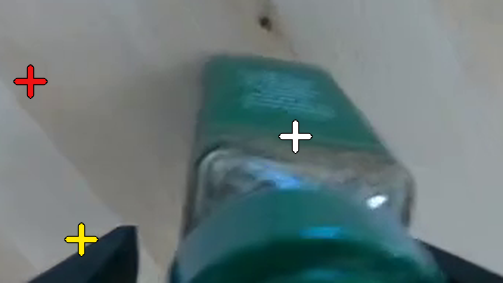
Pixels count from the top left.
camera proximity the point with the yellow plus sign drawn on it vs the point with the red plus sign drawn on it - the point with the red plus sign drawn on it
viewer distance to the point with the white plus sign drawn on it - 3.7 in
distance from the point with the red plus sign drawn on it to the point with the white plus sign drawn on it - 4.2 in
